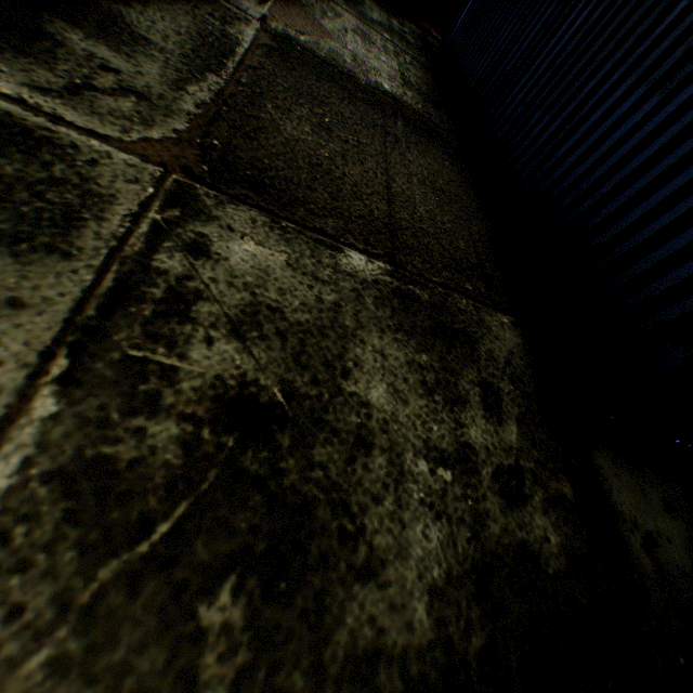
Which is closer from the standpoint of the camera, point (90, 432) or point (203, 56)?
point (90, 432)

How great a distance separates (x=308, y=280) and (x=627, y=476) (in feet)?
12.3

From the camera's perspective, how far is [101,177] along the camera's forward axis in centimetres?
251

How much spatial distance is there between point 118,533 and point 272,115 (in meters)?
4.43

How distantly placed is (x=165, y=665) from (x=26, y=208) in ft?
8.42

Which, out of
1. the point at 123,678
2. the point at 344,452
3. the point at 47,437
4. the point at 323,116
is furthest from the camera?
the point at 323,116

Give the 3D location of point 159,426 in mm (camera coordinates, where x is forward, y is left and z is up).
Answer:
(1829, 986, -420)

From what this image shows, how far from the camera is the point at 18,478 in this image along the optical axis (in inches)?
58.2

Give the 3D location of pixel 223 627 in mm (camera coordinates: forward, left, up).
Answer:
(1524, 541, -1236)

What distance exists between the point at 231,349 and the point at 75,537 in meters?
1.19

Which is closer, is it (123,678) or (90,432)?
(123,678)

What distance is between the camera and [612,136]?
4.04m

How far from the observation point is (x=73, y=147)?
2533 mm

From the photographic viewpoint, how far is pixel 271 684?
4.91 feet

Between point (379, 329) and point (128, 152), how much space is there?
2475 millimetres

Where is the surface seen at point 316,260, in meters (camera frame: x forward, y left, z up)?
(3.11, 0.27, 0.77)

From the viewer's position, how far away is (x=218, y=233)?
2.74 metres

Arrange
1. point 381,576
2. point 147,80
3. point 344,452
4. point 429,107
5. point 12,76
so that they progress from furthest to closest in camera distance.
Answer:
point 429,107
point 147,80
point 12,76
point 344,452
point 381,576

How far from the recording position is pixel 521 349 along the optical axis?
3908 millimetres

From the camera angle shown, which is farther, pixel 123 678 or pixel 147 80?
pixel 147 80

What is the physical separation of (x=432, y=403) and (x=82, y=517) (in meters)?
2.29

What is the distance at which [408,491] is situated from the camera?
90.6 inches

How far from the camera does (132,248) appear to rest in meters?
2.32
